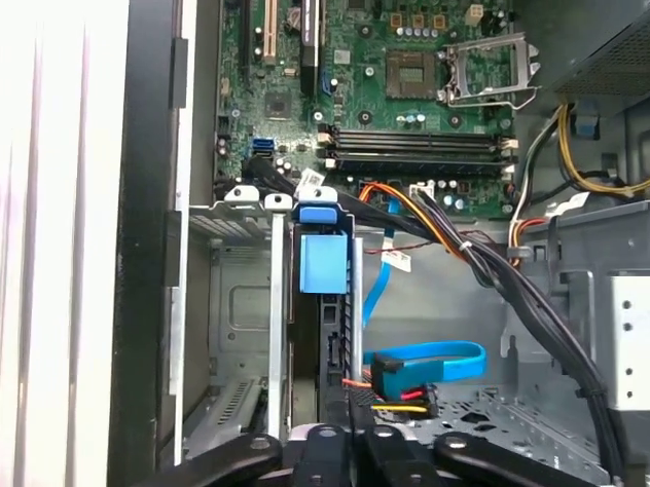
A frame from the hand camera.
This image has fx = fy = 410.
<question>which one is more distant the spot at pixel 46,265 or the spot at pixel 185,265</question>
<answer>The spot at pixel 46,265.</answer>
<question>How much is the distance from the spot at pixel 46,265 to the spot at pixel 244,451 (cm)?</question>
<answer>30.6 cm.</answer>
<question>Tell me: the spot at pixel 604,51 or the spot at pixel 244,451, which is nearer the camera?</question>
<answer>The spot at pixel 244,451.</answer>
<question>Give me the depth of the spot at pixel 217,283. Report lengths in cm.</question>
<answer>33.2 cm.</answer>
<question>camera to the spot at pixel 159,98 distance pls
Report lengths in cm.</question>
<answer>16.8 cm.</answer>
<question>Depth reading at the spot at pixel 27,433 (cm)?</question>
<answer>31.8 cm.</answer>
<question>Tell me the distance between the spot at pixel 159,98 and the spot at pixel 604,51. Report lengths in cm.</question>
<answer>27.0 cm.</answer>
